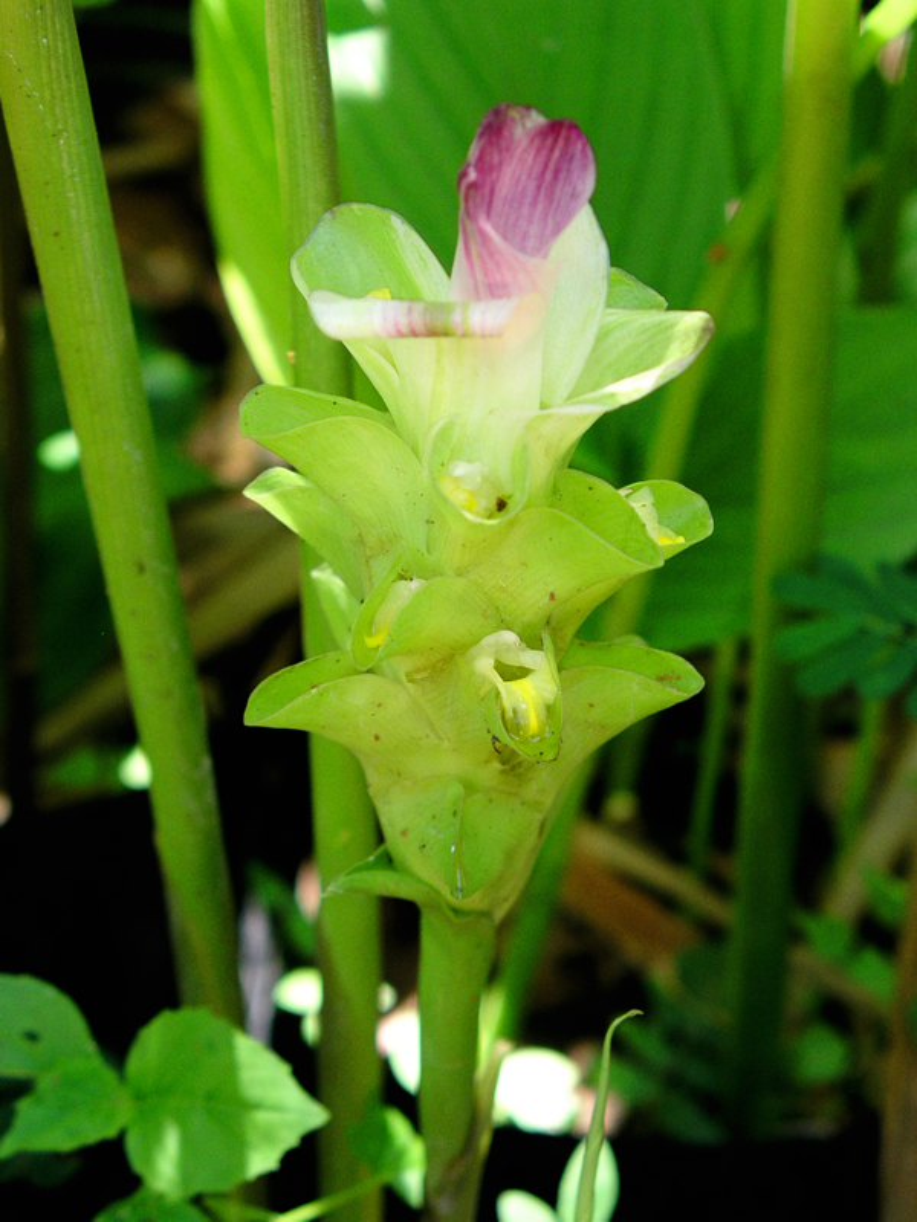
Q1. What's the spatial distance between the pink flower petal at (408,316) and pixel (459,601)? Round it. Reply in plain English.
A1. Roughly 0.05 metres.

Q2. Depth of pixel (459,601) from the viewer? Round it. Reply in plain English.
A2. Approximately 0.26 metres.

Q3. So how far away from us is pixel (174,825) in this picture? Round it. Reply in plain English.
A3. Roughly 0.34 metres.

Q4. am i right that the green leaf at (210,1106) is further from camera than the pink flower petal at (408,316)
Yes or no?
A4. Yes

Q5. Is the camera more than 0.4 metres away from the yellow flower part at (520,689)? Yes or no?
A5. No

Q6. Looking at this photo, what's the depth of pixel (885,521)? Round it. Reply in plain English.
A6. About 0.47 metres.

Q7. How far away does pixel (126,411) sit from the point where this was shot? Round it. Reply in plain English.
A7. I'd estimate 0.30 metres.

